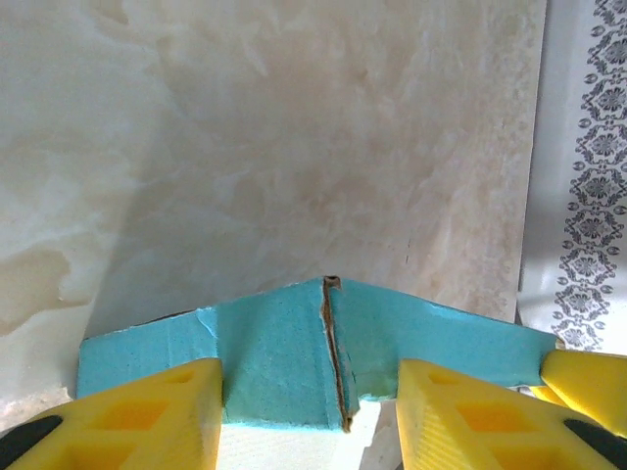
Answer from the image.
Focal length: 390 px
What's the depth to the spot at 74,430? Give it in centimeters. Estimated at 6.0 cm.
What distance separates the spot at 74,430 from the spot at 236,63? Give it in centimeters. 16.8 cm
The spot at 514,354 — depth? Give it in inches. Roughly 6.4 in from the viewpoint.
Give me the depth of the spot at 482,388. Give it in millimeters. Roughly 75 mm.
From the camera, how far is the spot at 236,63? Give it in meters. Its depth is about 0.184 m.
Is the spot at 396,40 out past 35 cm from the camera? no
